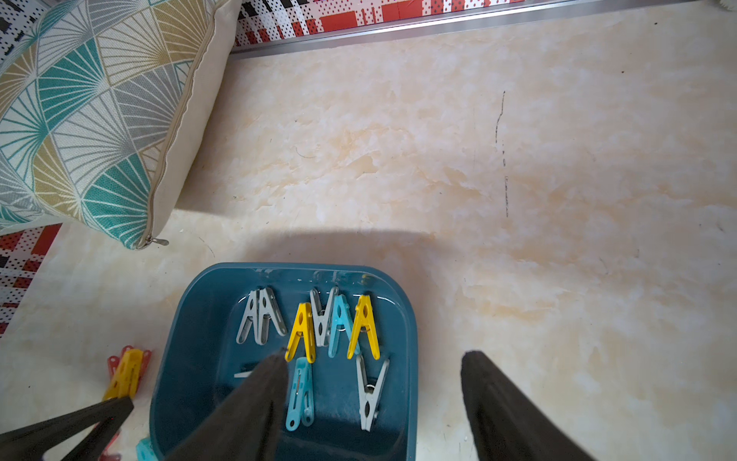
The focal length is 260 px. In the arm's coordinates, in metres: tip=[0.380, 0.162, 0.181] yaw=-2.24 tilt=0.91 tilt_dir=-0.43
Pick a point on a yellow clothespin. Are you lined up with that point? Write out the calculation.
Yellow clothespin: pixel (303, 330)
Where the gripper would land if lowered straight down: (421, 358)
Error right in the picture ≈ -0.119 m
Error up in the picture ≈ 0.023 m
Picture right, in the arm's axes = (cos(yaw), sin(yaw)) = (cos(-2.24), sin(-2.24)) = (-0.620, -0.784)
Picture up, in the arm's axes = (-sin(yaw), cos(yaw)) = (0.784, -0.620)
Move = error right * picture right + error up * picture up = -0.119 * (-0.620, -0.784) + 0.023 * (0.784, -0.620) = (0.092, 0.079) m
Target = tip + move = (0.380, 0.162) + (0.092, 0.079) = (0.472, 0.241) m
Length of the move = sqrt(0.092^2 + 0.079^2) = 0.121 m
Lined up (within 0.02 m)? 0.121 >= 0.02, so no
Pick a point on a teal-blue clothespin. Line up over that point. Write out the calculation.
Teal-blue clothespin: pixel (300, 412)
Where the gripper would land if lowered straight down: (421, 358)
Error right in the picture ≈ -0.119 m
Error up in the picture ≈ -0.046 m
Picture right, in the arm's axes = (cos(yaw), sin(yaw)) = (cos(-2.24), sin(-2.24)) = (-0.620, -0.784)
Picture up, in the arm's axes = (-sin(yaw), cos(yaw)) = (0.784, -0.620)
Move = error right * picture right + error up * picture up = -0.119 * (-0.620, -0.784) + (-0.046) * (0.784, -0.620) = (0.038, 0.122) m
Target = tip + move = (0.380, 0.162) + (0.038, 0.122) = (0.418, 0.284) m
Length of the move = sqrt(0.038^2 + 0.122^2) = 0.128 m
Already lined up (within 0.02 m)? 0.128 >= 0.02, so no
